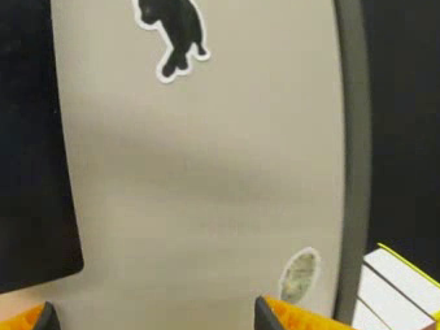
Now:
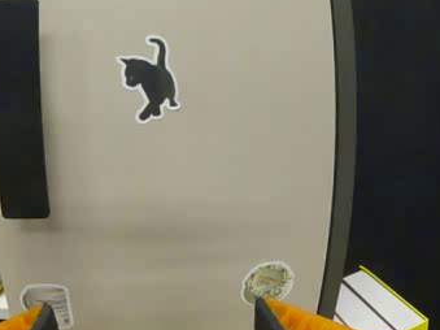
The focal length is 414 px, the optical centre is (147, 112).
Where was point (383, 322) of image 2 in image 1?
[411, 304]
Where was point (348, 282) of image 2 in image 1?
[371, 264]
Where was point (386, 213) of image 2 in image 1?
[408, 192]
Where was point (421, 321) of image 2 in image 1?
out of view
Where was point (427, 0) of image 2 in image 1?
out of view
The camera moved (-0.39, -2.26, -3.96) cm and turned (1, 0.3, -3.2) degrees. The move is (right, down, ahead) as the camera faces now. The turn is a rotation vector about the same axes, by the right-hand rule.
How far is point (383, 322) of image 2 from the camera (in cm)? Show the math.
In image 1: (411, 304)
Lens distortion: too large to triangulate
Depth ≈ 32.8 cm
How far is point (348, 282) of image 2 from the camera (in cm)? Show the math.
In image 1: (371, 264)
Lens distortion: too large to triangulate
Depth ≈ 44.2 cm
